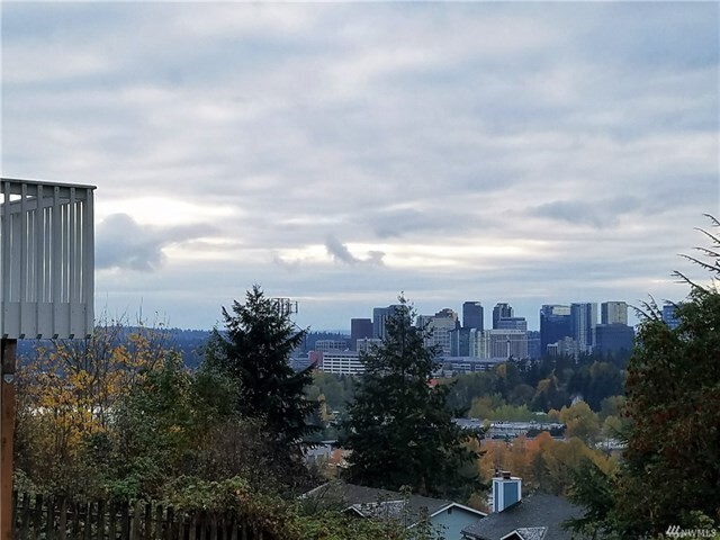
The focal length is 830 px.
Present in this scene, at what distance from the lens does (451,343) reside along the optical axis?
38.2 meters

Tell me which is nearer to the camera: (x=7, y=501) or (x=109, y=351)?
(x=7, y=501)

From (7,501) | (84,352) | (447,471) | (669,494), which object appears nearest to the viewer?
(7,501)

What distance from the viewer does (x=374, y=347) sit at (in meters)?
27.4

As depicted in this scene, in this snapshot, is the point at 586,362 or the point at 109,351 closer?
the point at 109,351

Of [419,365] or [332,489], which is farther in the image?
[419,365]

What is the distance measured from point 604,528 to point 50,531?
11.3 m

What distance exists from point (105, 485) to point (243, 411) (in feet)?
33.4

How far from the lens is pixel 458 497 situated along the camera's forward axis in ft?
86.7

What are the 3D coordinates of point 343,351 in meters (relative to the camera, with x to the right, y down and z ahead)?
(-0.64, 3.19, 32.56)

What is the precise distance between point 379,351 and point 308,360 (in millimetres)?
4232

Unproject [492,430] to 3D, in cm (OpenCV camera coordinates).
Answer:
(559, 678, 3525)

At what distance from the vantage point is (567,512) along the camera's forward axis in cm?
2416

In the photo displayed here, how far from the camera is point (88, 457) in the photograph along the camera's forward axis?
10.4 metres

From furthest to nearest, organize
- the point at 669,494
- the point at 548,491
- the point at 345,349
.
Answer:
the point at 548,491 → the point at 345,349 → the point at 669,494

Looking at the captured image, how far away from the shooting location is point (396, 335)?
27.6 meters

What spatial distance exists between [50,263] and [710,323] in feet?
28.5

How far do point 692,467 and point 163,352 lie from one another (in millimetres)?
10313

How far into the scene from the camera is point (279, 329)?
70.6 feet

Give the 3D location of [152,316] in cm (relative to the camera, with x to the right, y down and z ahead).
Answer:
(-445, 100, 1784)

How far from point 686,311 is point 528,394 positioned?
3745 centimetres

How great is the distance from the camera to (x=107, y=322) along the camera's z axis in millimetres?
17000

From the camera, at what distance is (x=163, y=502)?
805 cm
